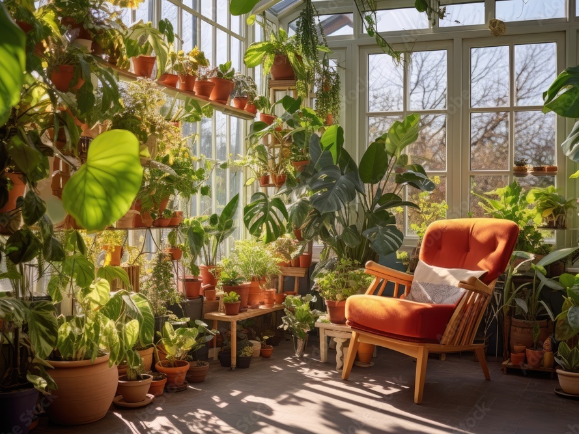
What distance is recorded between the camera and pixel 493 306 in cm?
467

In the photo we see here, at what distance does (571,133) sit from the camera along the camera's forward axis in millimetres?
4079

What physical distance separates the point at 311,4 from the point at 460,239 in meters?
2.14

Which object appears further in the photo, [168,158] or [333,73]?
[333,73]

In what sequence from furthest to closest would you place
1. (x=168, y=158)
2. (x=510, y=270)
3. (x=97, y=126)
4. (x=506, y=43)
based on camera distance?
1. (x=506, y=43)
2. (x=510, y=270)
3. (x=168, y=158)
4. (x=97, y=126)

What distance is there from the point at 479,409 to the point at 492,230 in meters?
1.18

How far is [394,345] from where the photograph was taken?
369 centimetres

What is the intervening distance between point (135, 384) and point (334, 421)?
3.58ft

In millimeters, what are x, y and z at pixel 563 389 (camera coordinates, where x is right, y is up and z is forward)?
(1665, -1050, 3634)

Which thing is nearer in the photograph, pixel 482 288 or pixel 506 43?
pixel 482 288

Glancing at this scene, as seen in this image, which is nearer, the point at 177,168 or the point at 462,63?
the point at 177,168

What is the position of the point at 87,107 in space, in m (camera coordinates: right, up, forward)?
(-0.87, 0.47, 2.57)

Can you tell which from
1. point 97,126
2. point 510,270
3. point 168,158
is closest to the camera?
point 97,126

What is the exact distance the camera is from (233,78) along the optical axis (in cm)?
461

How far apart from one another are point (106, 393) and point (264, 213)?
1.79 metres

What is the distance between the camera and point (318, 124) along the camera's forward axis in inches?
190

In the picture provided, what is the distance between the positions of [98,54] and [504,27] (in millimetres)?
3522

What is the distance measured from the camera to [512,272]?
14.1ft

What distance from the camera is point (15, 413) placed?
2.51 meters

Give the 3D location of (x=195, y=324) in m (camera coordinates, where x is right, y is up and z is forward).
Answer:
(-0.63, -0.72, 4.00)

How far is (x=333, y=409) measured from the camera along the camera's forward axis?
3.32 m

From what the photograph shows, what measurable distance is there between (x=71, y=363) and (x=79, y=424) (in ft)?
1.07

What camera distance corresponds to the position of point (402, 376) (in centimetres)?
407
